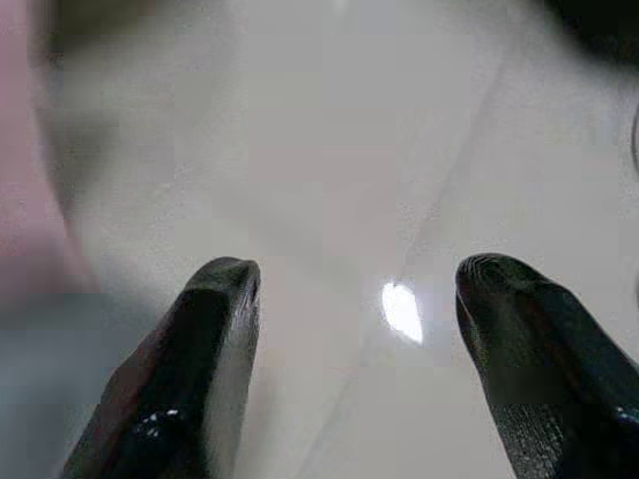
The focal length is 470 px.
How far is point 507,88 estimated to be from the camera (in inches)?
33.51

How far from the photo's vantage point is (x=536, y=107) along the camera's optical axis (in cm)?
85.2

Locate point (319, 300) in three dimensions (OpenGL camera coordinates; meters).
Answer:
(0.000, -0.073, -0.560)

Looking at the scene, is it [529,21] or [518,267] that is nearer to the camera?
[518,267]

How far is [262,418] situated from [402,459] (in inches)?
6.31

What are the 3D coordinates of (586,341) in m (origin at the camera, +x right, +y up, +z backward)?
(0.037, -0.014, -0.065)

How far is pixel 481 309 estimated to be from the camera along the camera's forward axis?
0.090 m

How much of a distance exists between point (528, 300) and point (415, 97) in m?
0.759

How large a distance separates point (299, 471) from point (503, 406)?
17.52 inches

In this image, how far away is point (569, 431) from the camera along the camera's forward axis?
62 millimetres

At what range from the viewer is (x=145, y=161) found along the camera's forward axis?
1.851ft

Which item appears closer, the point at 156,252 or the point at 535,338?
the point at 535,338

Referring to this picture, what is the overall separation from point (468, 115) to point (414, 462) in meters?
0.554

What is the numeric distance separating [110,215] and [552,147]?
724 mm

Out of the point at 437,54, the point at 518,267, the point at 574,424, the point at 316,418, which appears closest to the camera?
the point at 574,424

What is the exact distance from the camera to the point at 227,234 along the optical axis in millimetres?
559

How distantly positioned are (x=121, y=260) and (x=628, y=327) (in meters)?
0.688

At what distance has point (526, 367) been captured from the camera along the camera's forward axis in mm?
73

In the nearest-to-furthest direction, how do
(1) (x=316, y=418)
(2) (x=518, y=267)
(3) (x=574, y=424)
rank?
1. (3) (x=574, y=424)
2. (2) (x=518, y=267)
3. (1) (x=316, y=418)

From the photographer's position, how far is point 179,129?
1.963 feet

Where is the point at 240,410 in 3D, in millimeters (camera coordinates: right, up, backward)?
(-15, -32, -88)

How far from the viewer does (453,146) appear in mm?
754

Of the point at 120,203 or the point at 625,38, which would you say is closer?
the point at 120,203
